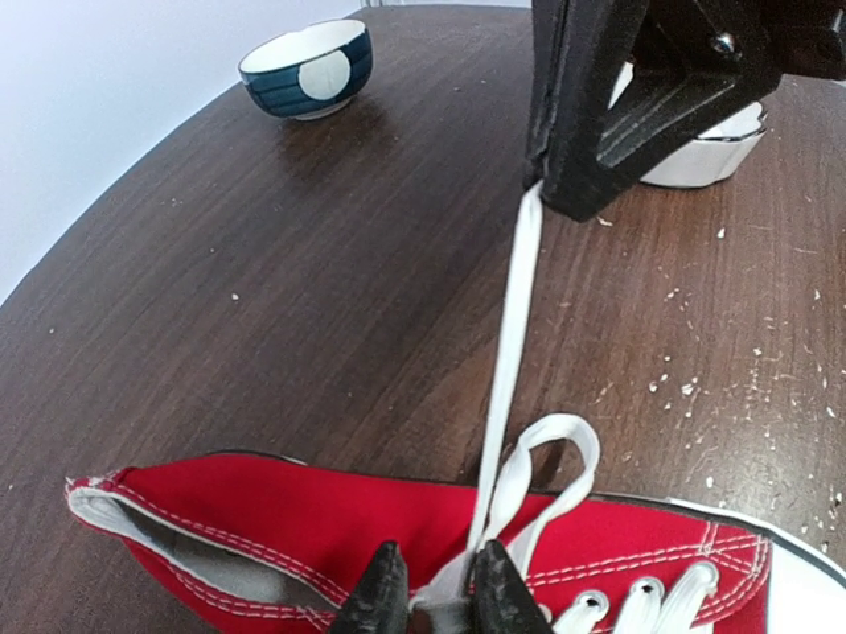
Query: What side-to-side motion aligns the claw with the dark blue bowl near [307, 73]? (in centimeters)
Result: Left 9.7 cm
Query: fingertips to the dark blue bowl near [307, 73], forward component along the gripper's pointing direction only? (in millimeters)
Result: 268 mm
